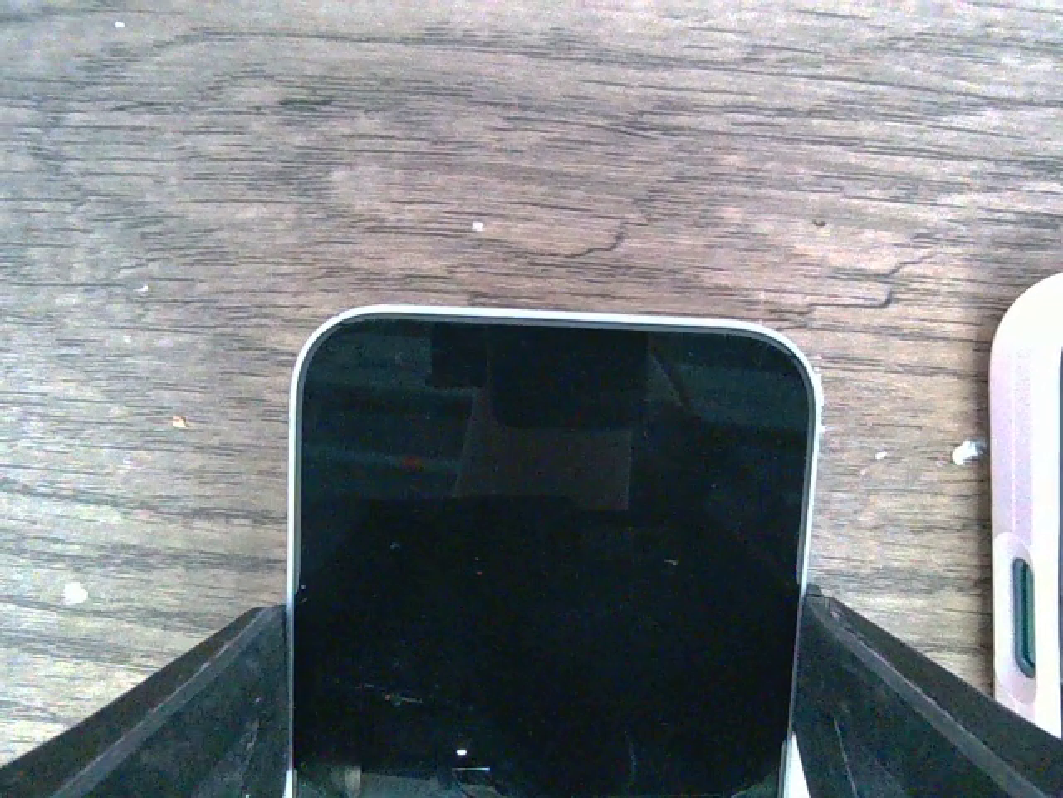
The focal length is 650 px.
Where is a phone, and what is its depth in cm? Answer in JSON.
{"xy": [552, 507], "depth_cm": 8.8}
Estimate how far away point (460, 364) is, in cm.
8.8
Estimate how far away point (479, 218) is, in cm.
10.3
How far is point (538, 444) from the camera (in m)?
0.088
